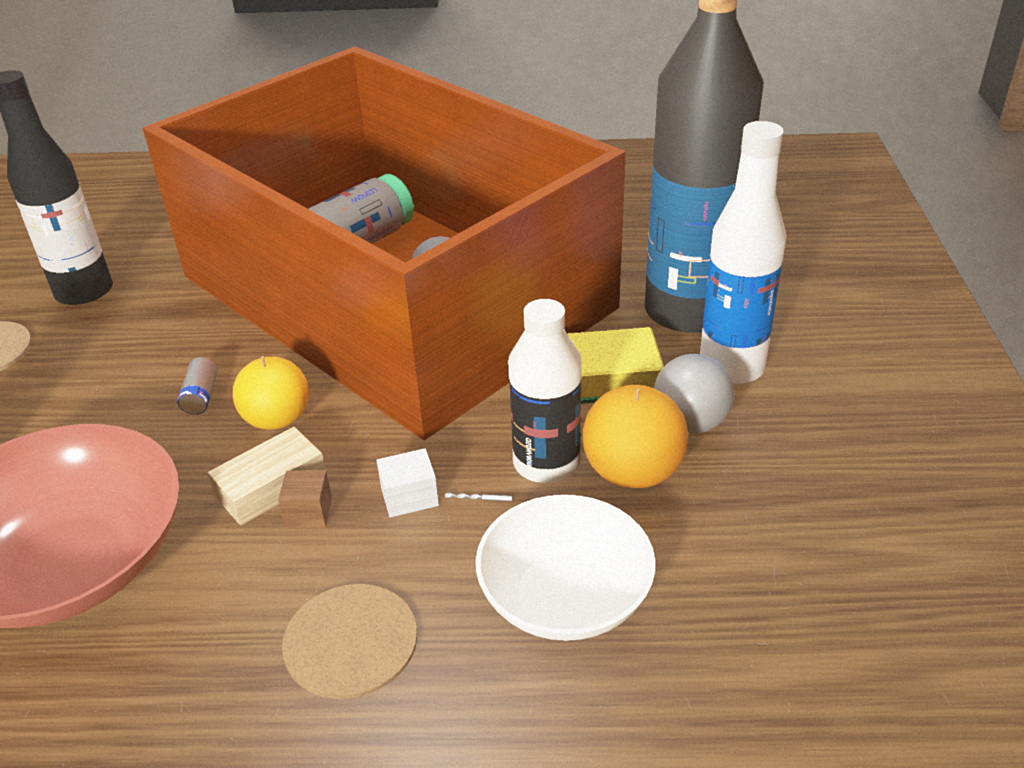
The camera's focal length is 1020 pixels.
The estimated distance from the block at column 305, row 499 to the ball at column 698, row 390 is 322 millimetres.
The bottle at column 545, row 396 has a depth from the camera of 766 millimetres.
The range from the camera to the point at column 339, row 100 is 1111 millimetres.
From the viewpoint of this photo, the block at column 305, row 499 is 775 millimetres away.
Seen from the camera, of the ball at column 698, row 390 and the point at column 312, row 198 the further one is the point at column 312, row 198.
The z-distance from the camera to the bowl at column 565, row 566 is 752 millimetres.
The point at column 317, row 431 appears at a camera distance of 882 millimetres.
